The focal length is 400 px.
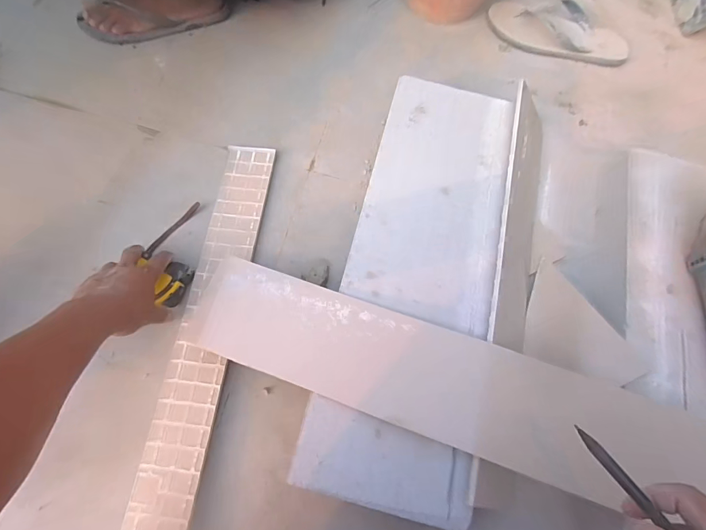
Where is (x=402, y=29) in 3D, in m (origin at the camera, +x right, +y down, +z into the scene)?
(0.092, -0.437, 0.738)

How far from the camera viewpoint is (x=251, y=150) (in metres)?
0.632

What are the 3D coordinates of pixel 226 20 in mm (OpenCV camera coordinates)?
(-240, -463, 747)

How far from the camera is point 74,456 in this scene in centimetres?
46.6

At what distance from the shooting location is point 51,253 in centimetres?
57.2

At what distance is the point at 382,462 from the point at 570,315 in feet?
1.062

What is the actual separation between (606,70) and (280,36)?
627mm

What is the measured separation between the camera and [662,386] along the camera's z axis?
19.42 inches

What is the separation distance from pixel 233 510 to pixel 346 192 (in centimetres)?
46.4

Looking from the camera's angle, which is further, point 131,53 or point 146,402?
point 131,53

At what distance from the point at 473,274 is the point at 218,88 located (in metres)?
0.550

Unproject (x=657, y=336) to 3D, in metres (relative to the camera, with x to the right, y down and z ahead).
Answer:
(0.386, 0.091, 0.513)

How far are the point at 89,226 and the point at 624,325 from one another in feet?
2.544

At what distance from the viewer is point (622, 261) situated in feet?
1.813

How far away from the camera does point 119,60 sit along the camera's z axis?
686 millimetres

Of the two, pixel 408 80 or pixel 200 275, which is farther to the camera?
pixel 408 80

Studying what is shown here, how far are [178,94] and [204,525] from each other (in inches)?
25.94

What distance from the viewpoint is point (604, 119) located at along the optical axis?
71.9 centimetres

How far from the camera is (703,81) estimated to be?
0.746m

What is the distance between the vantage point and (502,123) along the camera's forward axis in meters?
0.609

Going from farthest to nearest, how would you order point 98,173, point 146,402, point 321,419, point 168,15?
point 168,15
point 98,173
point 146,402
point 321,419

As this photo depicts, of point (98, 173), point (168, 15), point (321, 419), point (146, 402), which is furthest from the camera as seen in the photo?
point (168, 15)
